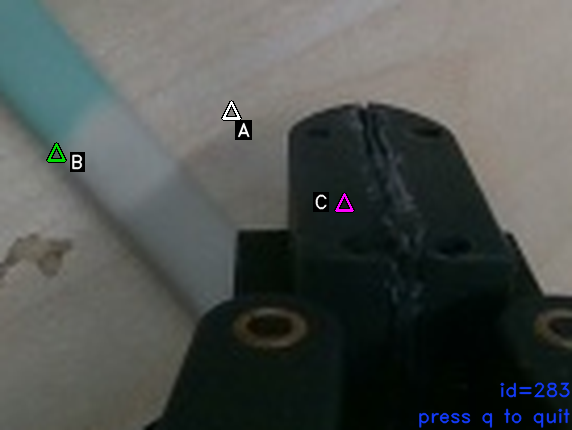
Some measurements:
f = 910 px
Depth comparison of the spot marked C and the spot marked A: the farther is the spot marked A.
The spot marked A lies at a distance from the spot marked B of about 1 inch.
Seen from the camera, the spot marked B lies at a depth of 5 inches.
